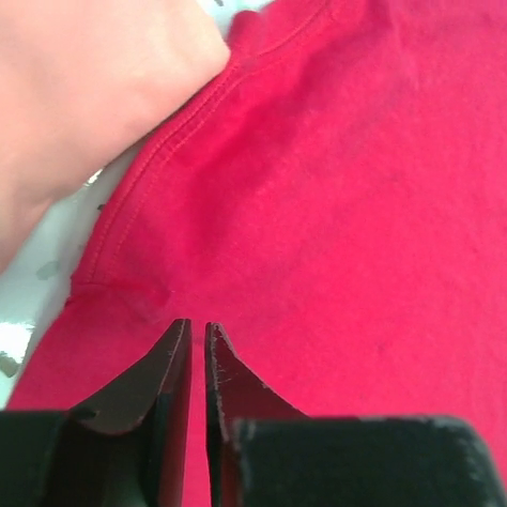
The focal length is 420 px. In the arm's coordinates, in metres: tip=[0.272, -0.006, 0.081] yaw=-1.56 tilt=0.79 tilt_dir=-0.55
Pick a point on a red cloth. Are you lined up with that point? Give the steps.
Red cloth: at (346, 203)
Spot straight below the gripper: (134, 282)
Gap right in the image ≈ 0.140 m
Gap up in the image ≈ 0.036 m
Image right, in the arm's axes = (cos(yaw), sin(yaw)) = (cos(-1.56), sin(-1.56)) = (0.011, -1.000)
Image up, in the arm's axes = (-sin(yaw), cos(yaw)) = (1.000, 0.011)
Move = gap right × image right + gap up × image up = 0.140 × (0.011, -1.000) + 0.036 × (1.000, 0.011) = (0.038, -0.140) m
New position = tip + move = (0.272, -0.006) + (0.038, -0.140) = (0.310, -0.146) m
Distance to move = √(0.038² + (-0.140)²) = 0.145 m
Lined up (within 0.02 m)? 0.145 ≥ 0.02, so no
